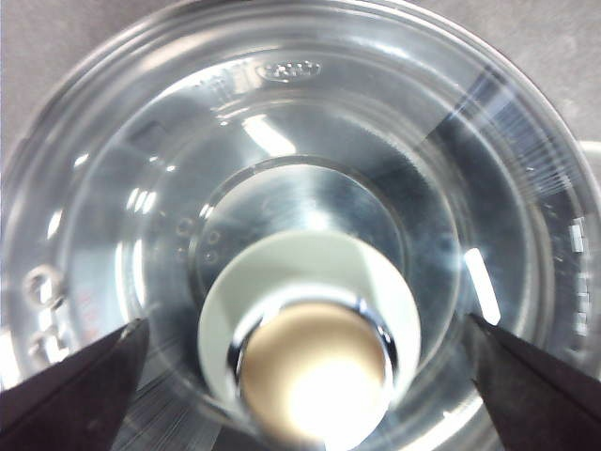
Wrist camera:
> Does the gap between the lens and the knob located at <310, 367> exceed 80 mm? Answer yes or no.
yes
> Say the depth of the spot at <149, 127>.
181 mm
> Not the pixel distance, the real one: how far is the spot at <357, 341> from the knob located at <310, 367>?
14 mm
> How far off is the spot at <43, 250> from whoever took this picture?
167 mm
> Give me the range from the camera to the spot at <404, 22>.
156 mm
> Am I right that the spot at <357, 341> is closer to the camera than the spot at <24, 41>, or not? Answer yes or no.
yes
